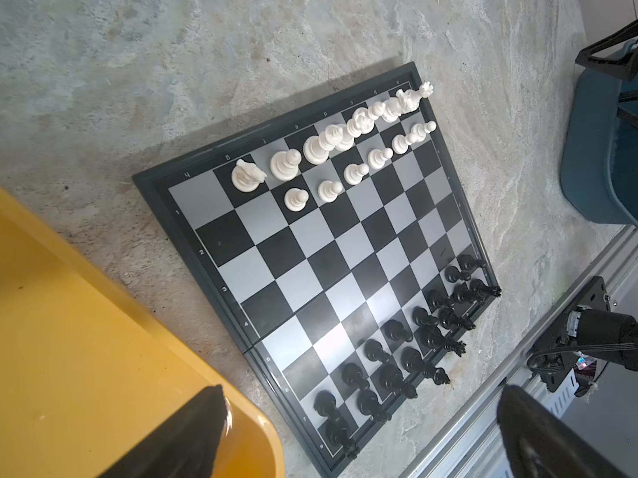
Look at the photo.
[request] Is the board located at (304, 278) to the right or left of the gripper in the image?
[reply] Left.
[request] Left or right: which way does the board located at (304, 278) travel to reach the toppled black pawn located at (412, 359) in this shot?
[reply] Right.
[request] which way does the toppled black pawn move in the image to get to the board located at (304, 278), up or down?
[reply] Up.
